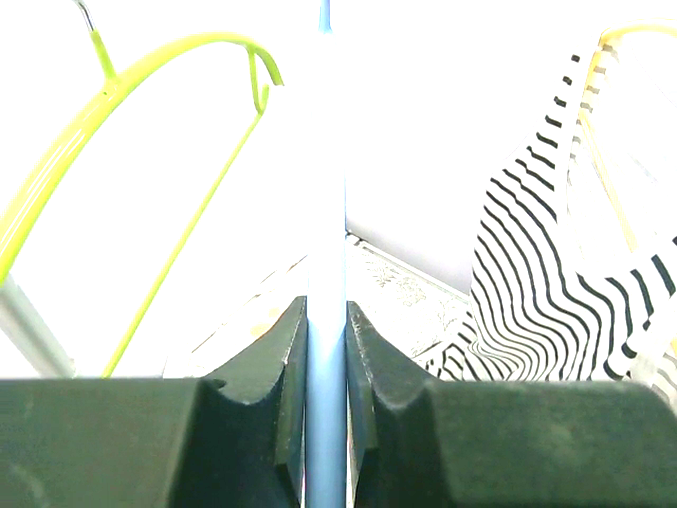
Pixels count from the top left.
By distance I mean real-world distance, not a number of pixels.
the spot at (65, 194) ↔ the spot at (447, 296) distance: 0.573 meters
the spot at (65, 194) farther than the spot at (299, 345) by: 0.291 meters
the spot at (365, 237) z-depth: 0.857 meters
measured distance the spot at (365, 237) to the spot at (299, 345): 0.760 meters
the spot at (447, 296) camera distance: 0.715 meters
